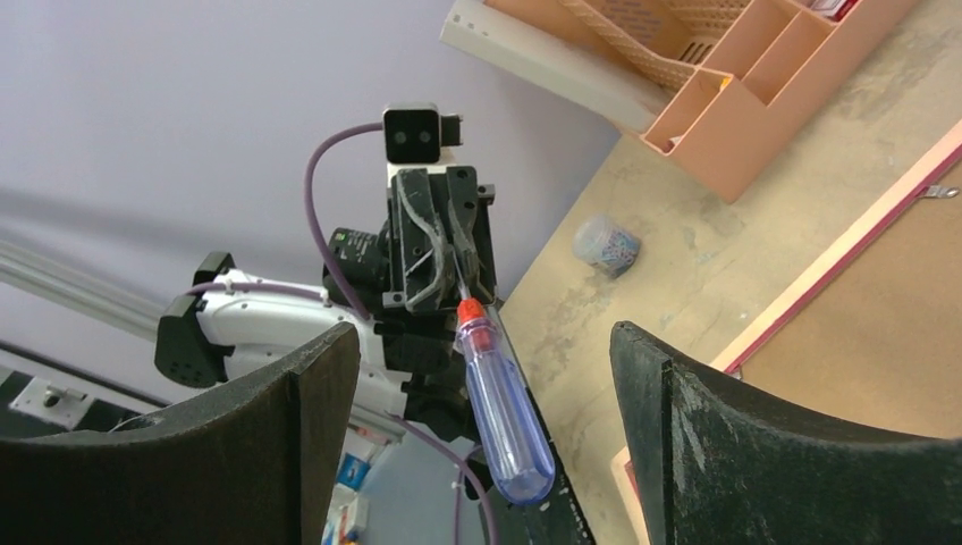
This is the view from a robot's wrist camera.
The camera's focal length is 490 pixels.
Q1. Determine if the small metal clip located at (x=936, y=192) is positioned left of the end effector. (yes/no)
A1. No.

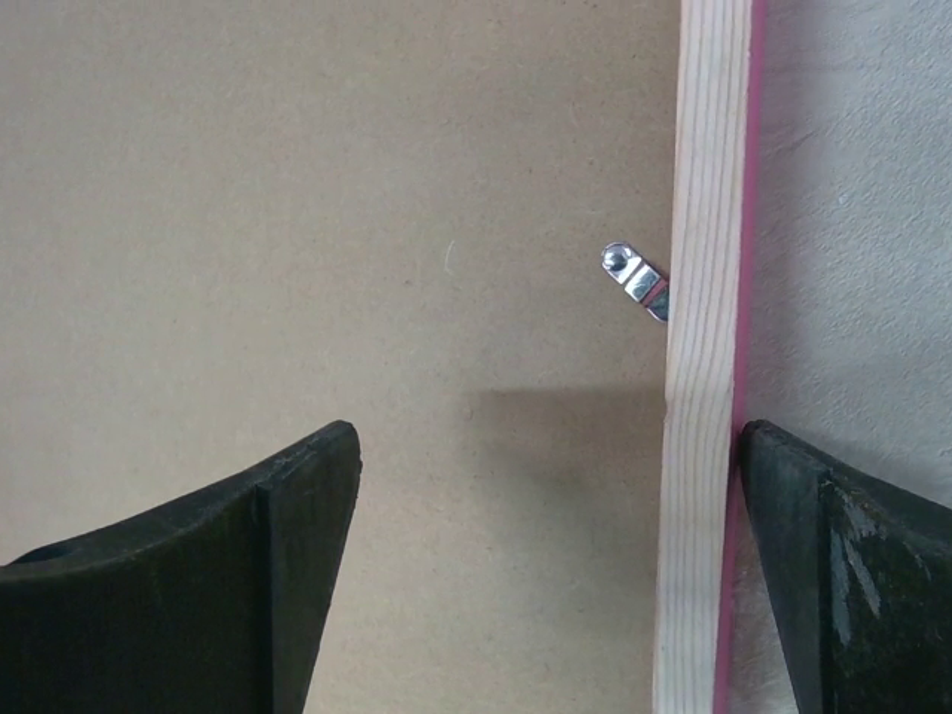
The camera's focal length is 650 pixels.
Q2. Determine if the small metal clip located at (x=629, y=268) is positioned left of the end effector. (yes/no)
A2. No.

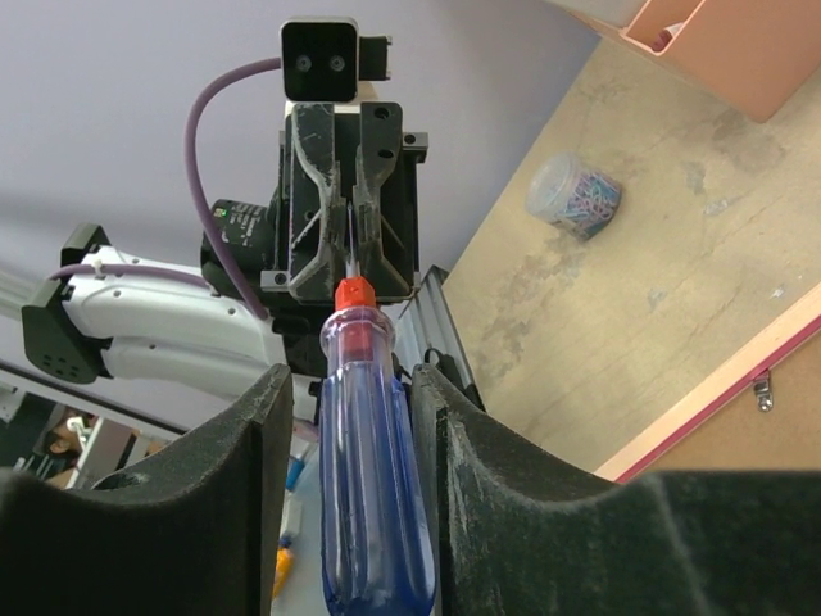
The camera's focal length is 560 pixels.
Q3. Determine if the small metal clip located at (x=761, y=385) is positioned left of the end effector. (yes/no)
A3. No.

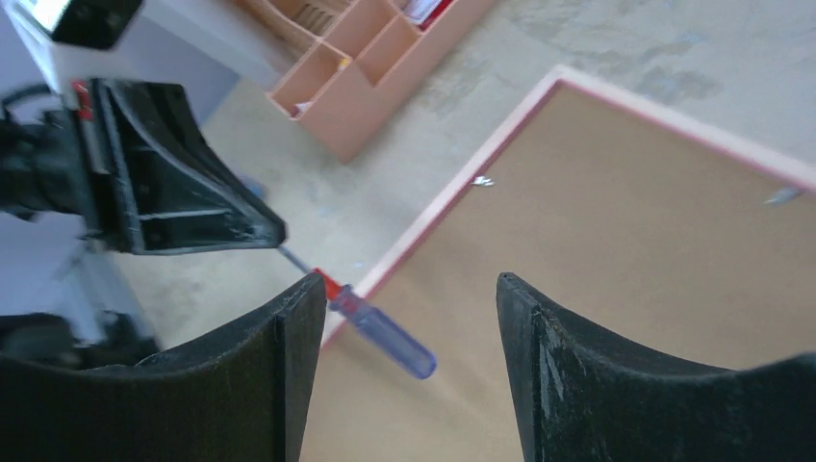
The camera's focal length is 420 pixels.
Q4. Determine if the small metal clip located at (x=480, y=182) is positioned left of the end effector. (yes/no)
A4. No.

